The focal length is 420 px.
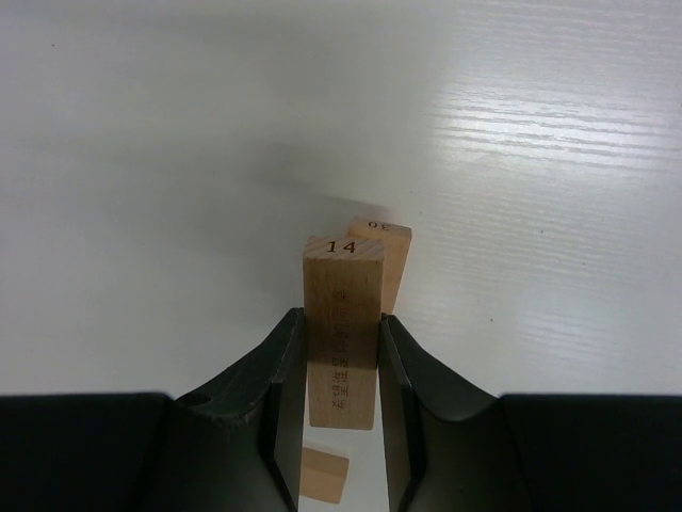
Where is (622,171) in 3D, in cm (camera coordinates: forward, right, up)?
(18.3, 12.1, 4.0)

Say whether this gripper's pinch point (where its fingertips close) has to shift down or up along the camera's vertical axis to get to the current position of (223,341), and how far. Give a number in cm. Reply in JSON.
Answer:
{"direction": "down", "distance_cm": 2.5}

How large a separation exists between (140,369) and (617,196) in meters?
0.276

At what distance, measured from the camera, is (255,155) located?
20.1 cm

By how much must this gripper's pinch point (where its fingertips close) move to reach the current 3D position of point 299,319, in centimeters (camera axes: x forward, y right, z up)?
(-1.9, -1.2, 0.4)

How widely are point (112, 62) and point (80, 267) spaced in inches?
4.44

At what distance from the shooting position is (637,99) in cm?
17.3

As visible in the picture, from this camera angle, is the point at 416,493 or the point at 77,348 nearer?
the point at 416,493

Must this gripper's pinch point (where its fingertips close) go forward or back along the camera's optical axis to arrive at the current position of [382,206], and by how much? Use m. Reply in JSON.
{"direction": "forward", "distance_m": 0.053}

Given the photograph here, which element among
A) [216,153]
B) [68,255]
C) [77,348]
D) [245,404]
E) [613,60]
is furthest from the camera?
[77,348]

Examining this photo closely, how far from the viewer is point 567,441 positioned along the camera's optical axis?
31mm

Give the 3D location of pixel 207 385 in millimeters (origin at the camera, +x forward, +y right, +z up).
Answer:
(81, -28, -24)

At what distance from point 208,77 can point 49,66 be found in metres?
0.079

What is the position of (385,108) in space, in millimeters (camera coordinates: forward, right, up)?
(186, 16, 68)

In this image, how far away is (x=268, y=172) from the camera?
20.3 centimetres

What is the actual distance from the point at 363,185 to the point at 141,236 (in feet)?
0.404

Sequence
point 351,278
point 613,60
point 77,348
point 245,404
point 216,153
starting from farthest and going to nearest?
1. point 77,348
2. point 216,153
3. point 613,60
4. point 351,278
5. point 245,404

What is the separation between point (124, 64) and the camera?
0.636 feet

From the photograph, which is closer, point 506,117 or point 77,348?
point 506,117

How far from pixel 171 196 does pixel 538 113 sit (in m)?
0.179

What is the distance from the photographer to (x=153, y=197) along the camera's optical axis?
0.706 feet

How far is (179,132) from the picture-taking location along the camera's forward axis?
20.2 centimetres

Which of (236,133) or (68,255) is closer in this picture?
(236,133)

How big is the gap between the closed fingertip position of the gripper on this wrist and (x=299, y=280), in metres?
0.076

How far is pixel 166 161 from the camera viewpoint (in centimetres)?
20.7

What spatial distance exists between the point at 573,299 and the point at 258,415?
189 mm

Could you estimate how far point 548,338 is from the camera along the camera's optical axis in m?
0.215
